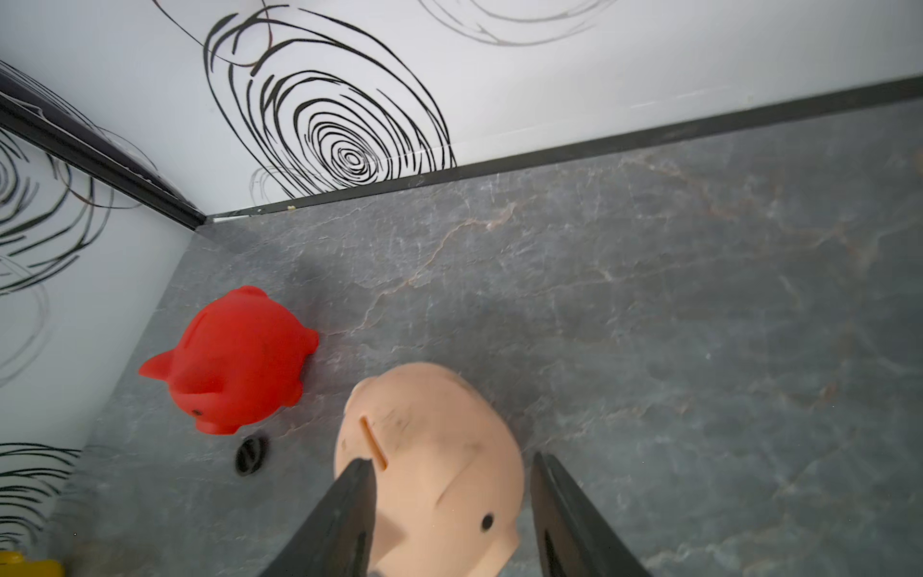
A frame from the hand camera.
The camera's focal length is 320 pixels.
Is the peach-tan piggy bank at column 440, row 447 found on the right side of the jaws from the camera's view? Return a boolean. False
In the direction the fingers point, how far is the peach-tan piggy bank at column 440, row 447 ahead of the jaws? About 4.3 cm.
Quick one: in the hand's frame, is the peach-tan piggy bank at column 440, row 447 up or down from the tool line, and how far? 4.3 cm down.
